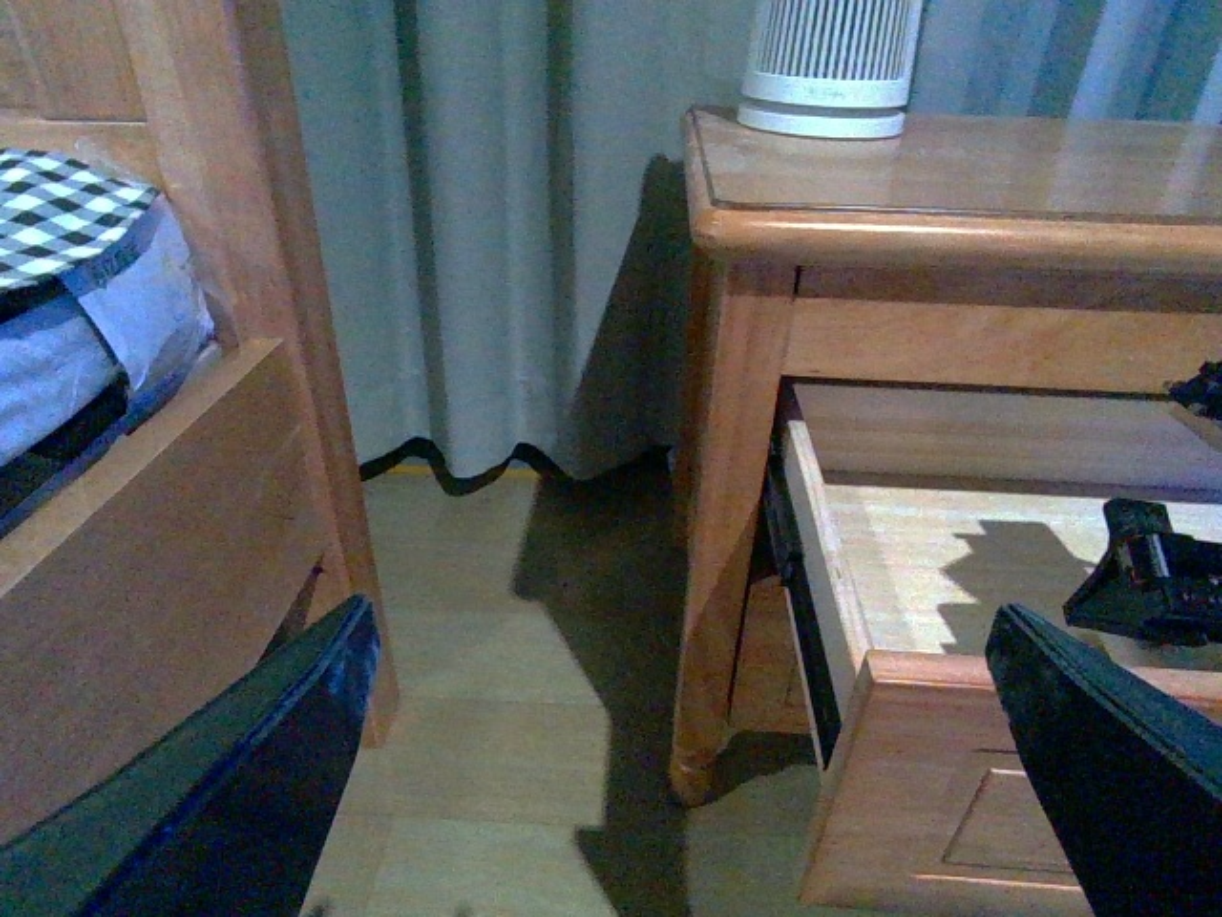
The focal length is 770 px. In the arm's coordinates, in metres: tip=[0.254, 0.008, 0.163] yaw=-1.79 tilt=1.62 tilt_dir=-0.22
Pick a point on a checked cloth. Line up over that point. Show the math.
Checked cloth: pixel (67, 201)
Where the gripper would land: below the picture
Gap right in the picture ≈ -0.278 m
Gap up in the picture ≈ 0.316 m
Picture right, in the arm's axes = (cos(yaw), sin(yaw)) = (cos(-1.79), sin(-1.79)) = (-0.217, -0.976)
Picture up, in the arm's axes = (-sin(yaw), cos(yaw)) = (0.976, -0.217)
Move = gap right × picture right + gap up × picture up = -0.278 × (-0.217, -0.976) + 0.316 × (0.976, -0.217) = (0.369, 0.203) m
Target = tip + move = (0.254, 0.008) + (0.369, 0.203) = (0.623, 0.211) m
Distance to move = √(0.369² + 0.203²) = 0.421 m
Lined up already (within 0.02 m)? 0.421 ≥ 0.02, so no
